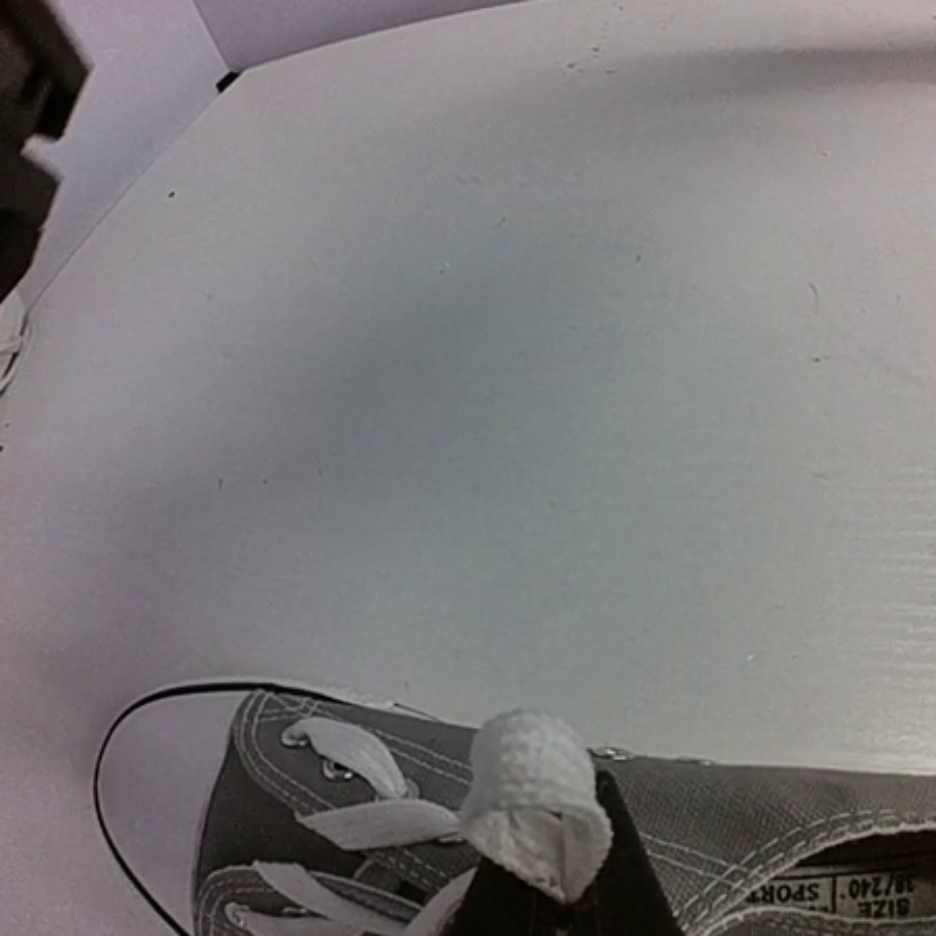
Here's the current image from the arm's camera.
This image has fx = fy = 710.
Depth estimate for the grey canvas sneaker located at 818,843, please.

0.098 meters

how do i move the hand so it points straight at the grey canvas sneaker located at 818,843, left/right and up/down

Right by 0.040 meters, then down by 0.015 meters

